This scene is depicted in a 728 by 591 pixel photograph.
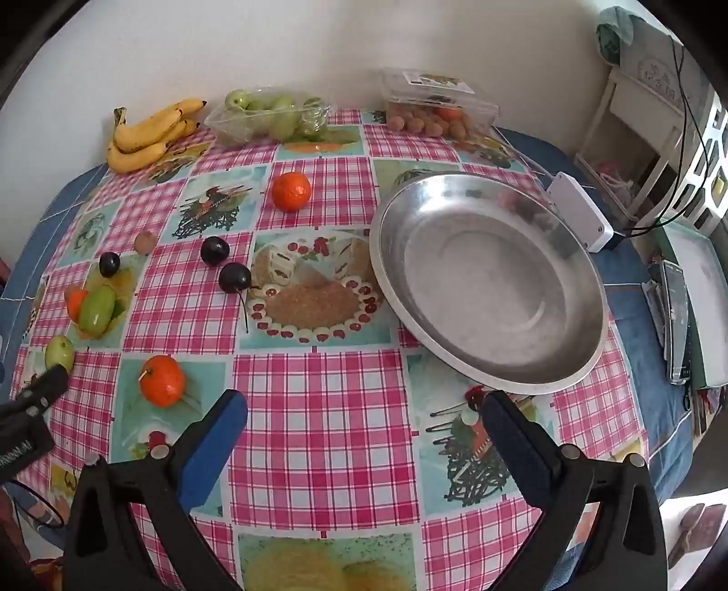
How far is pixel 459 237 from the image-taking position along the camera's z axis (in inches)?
10.00

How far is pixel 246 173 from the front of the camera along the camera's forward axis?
0.293m

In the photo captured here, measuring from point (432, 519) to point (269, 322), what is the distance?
0.597ft

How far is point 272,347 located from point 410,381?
10.1 centimetres

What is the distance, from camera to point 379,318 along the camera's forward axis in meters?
0.209

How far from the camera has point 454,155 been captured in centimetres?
32.9

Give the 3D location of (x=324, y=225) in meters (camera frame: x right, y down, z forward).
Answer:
(-0.036, -0.082, 0.253)

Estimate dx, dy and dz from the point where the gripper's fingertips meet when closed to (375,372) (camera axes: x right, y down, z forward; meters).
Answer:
(0.008, 0.005, 0.060)

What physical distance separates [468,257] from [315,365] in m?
0.166

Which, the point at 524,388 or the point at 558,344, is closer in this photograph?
the point at 524,388

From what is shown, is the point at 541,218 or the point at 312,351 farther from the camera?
the point at 541,218

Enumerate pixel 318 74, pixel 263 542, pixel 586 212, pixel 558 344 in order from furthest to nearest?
pixel 318 74, pixel 586 212, pixel 558 344, pixel 263 542

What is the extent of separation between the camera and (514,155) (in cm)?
35.8

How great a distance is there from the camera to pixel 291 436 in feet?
0.537

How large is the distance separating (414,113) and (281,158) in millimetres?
202

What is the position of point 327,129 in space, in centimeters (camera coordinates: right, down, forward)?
(-5.3, -27.6, 35.5)

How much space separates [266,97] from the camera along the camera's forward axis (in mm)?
343

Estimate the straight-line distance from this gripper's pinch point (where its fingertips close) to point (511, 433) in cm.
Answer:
7.3

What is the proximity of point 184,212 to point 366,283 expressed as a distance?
0.765 ft

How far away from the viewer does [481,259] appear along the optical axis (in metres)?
0.243

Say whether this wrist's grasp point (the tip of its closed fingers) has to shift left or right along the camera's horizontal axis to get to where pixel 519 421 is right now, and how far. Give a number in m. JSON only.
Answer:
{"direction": "right", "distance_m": 0.047}

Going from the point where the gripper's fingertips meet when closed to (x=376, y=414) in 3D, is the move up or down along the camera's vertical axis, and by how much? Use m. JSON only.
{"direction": "down", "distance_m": 0.031}

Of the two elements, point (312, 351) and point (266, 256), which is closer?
point (312, 351)

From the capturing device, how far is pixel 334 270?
22.9 cm

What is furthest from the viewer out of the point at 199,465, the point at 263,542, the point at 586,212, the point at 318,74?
the point at 318,74

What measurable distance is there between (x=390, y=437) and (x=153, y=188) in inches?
16.80

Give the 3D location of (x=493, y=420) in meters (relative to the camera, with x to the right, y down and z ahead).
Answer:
(0.045, 0.037, 0.084)
